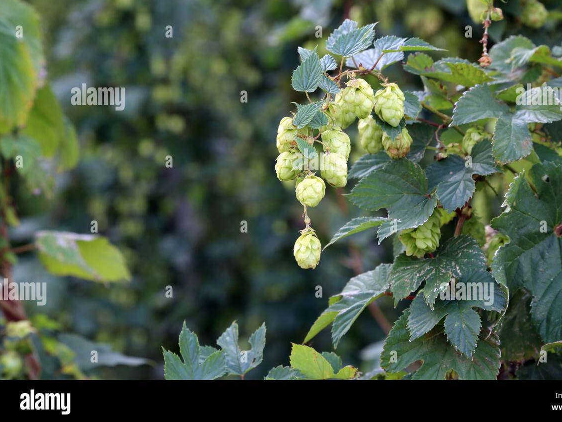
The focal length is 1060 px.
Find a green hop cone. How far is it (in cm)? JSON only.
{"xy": [474, 0], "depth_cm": 96.6}
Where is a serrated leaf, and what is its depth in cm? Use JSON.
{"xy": [561, 255], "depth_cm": 75.7}
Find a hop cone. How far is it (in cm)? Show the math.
Position in the image: (422, 236)
Edge pixels: (406, 253), (440, 214)
Size in pixels = sqrt((440 - 406)^2 + (253 - 214)^2) = 52 px
True size: about 3.7 cm
Distance from the camera = focal length * true size / size in pixels = 1060 * 3.7 / 52 = 75.4 cm
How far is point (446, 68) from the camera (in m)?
0.813
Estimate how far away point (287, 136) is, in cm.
69.6
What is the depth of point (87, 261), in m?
1.147
